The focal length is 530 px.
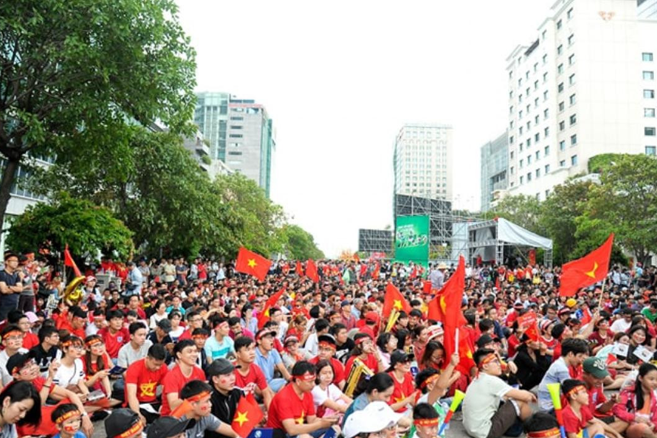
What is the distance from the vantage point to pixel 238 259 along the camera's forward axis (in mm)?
14694

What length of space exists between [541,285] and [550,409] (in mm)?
18495

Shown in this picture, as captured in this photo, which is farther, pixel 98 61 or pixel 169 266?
pixel 169 266

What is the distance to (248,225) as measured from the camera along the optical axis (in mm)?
33290

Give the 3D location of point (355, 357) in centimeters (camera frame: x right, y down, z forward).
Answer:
(34, 173, 661)

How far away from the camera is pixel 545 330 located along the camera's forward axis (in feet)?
28.6

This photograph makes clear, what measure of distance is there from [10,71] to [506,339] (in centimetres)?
1266

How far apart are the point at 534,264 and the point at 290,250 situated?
4743 cm

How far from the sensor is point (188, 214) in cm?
2335

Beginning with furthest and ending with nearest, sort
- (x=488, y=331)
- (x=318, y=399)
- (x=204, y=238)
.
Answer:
(x=204, y=238), (x=488, y=331), (x=318, y=399)

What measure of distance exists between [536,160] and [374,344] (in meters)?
57.9

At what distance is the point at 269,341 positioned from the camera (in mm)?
6799

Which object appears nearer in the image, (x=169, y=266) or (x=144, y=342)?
(x=144, y=342)

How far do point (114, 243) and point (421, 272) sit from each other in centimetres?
1992

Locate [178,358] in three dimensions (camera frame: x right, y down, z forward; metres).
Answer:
(-1.60, 1.48, 5.60)

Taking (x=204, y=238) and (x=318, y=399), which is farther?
(x=204, y=238)

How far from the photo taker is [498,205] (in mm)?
48080

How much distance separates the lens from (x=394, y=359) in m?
5.93

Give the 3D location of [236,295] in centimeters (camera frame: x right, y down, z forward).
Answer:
(-265, 219, 1515)

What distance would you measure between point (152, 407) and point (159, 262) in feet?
61.2

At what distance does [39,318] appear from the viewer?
34.5ft

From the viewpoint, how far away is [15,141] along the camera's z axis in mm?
13245

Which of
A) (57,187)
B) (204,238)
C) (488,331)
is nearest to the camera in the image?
(488,331)
